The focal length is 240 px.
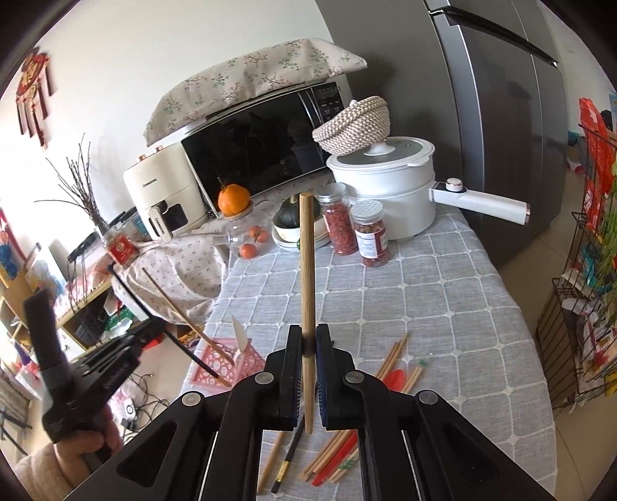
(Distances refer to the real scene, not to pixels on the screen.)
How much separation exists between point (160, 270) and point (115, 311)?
395 mm

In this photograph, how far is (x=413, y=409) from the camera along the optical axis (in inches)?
2.59

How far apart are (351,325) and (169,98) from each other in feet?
2.14

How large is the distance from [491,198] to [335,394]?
44.4 cm

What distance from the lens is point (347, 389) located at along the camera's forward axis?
0.251 ft

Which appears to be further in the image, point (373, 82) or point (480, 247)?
point (373, 82)

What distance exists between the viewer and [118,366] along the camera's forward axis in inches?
5.06

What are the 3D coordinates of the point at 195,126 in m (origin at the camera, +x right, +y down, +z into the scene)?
(-0.288, -0.362, 0.464)

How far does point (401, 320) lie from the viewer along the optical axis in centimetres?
34.7

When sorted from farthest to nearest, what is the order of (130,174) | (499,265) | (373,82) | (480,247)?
(499,265) → (373,82) → (130,174) → (480,247)

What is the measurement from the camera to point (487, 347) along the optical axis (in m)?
0.25

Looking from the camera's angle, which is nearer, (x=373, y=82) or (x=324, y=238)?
(x=324, y=238)

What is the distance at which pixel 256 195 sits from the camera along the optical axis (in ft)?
2.08

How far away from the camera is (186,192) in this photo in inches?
24.88

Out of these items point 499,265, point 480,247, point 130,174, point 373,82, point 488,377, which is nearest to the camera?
point 488,377

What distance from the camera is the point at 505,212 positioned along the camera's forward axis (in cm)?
30.7

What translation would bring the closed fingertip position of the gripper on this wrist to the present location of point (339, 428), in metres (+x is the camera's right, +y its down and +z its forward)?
(0.009, 0.017, -0.061)

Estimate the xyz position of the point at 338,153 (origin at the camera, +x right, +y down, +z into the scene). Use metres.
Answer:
(0.057, -0.241, 0.445)

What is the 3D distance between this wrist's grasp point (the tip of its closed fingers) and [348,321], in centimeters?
26.2

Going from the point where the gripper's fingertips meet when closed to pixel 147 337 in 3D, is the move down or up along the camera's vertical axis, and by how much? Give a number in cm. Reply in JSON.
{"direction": "down", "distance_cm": 3.0}

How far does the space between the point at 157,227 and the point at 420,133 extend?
0.80 metres

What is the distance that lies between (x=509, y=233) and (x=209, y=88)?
3.110ft

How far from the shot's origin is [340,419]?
67 millimetres

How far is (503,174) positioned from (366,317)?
522 millimetres

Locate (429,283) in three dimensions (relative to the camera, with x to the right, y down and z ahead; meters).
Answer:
(0.207, 0.022, 0.378)

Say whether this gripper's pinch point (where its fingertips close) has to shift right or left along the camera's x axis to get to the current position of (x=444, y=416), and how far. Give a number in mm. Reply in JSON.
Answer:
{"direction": "right", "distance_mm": 42}
